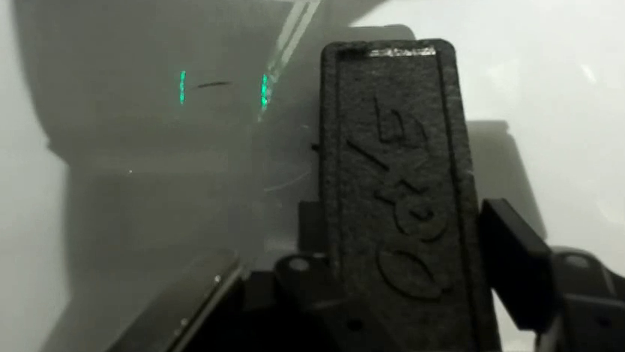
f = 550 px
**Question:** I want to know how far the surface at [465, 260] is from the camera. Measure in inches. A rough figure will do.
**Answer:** 6

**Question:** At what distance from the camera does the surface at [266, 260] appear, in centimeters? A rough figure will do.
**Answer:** 22

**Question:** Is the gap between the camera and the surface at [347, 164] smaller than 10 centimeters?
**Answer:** no

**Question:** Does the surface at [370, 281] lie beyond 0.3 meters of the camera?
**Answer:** no

